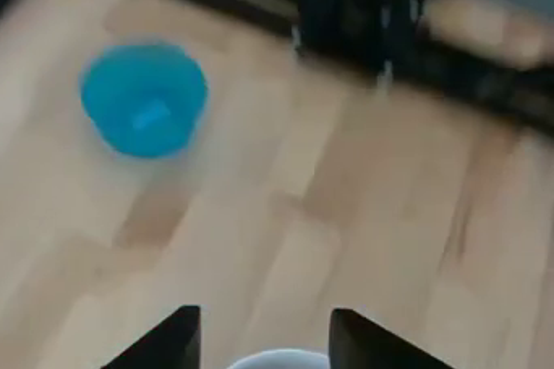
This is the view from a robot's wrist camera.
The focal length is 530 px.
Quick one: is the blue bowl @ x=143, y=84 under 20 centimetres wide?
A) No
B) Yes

B) Yes

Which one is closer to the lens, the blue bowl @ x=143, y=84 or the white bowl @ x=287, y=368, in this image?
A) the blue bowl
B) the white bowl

B) the white bowl

